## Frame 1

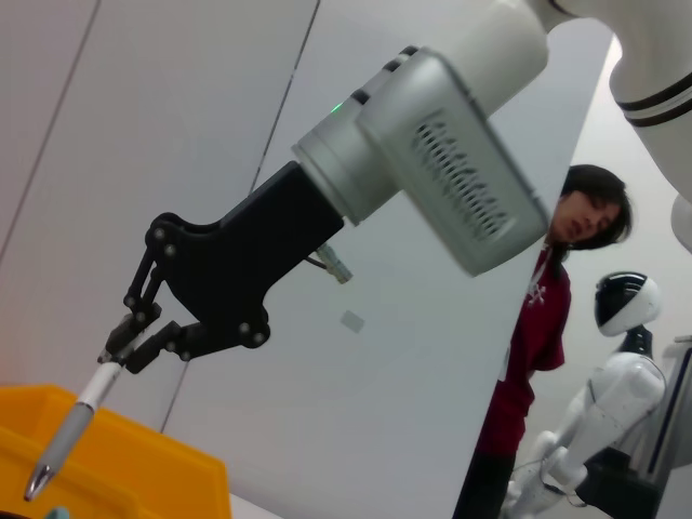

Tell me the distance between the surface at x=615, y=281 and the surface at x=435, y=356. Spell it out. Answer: One hundred seventeen centimetres.
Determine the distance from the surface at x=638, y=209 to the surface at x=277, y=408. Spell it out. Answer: One hundred seventy-two centimetres.
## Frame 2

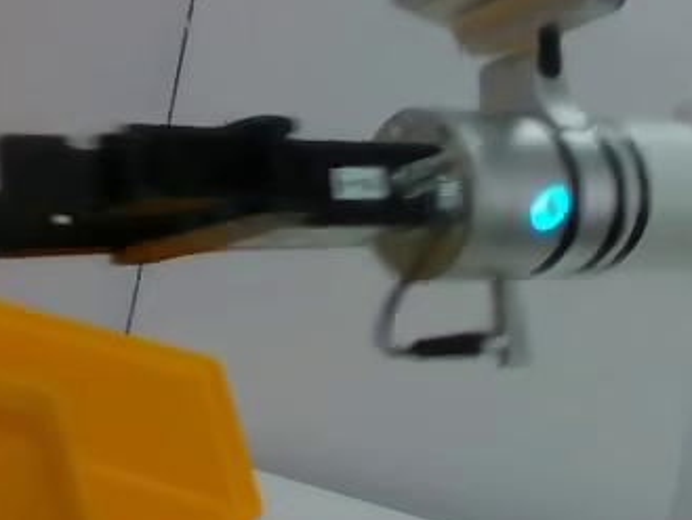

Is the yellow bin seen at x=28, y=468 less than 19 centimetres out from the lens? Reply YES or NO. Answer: NO.
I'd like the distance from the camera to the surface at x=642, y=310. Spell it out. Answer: Eighty-two centimetres.
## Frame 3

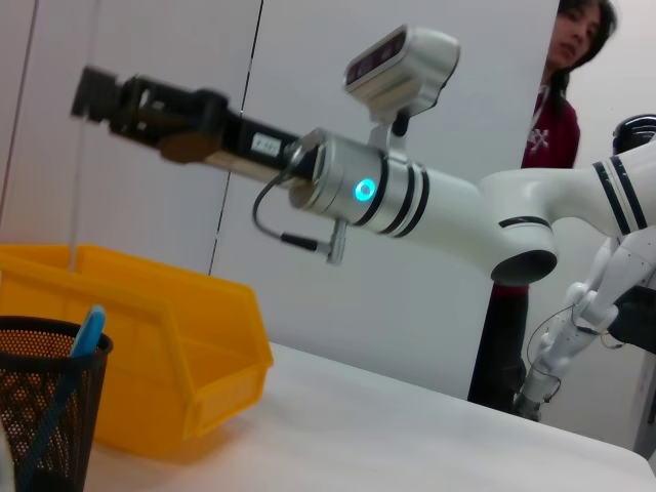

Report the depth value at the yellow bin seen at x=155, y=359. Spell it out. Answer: Forty-three centimetres.
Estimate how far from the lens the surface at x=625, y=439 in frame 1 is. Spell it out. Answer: One hundred seventy-two centimetres.
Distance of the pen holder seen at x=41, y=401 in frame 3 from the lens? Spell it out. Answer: Thirty-two centimetres.
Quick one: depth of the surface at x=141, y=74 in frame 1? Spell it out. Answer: Sixty centimetres.
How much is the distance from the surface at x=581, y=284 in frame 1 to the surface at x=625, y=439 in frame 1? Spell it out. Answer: Fifty-five centimetres.
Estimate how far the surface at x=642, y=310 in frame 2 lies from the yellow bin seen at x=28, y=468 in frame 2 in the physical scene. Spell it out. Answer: Forty-nine centimetres.
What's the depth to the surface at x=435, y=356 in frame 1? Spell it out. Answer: Eighty-three centimetres.
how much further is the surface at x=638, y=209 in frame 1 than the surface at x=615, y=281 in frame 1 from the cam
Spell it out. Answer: Thirty-four centimetres.
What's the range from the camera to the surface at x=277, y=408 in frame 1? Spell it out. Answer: Eighty-five centimetres.
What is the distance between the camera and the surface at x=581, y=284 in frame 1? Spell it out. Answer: Two hundred eleven centimetres.
